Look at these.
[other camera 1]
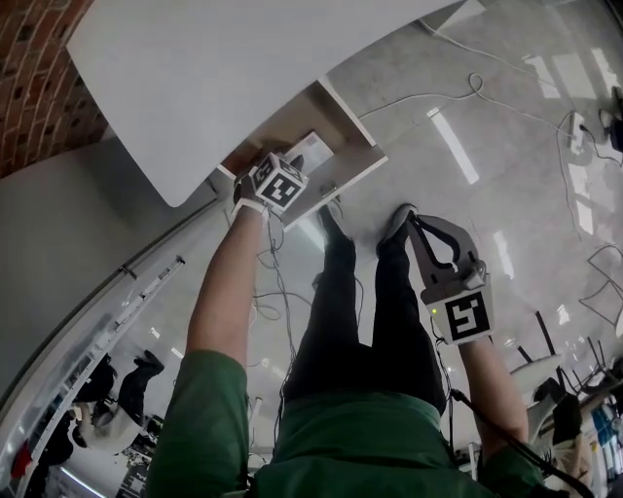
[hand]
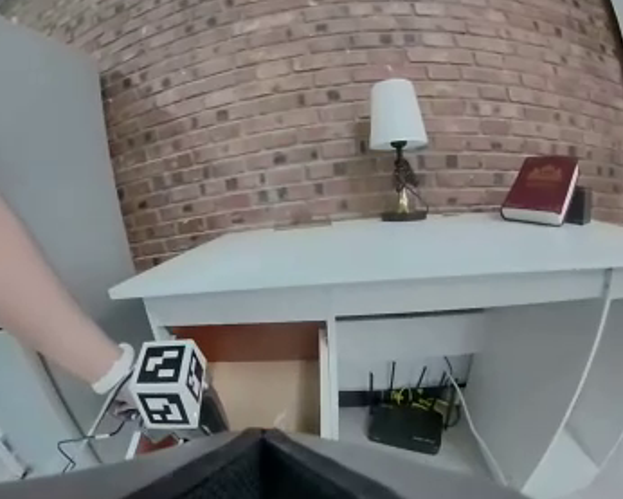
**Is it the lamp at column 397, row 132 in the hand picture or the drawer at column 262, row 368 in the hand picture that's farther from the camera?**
lamp

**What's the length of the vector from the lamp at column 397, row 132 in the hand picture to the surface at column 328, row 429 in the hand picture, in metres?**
0.698

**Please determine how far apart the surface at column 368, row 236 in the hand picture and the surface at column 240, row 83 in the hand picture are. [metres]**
0.681

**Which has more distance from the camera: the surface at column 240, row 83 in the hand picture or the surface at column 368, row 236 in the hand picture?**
surface at column 240, row 83 in the hand picture

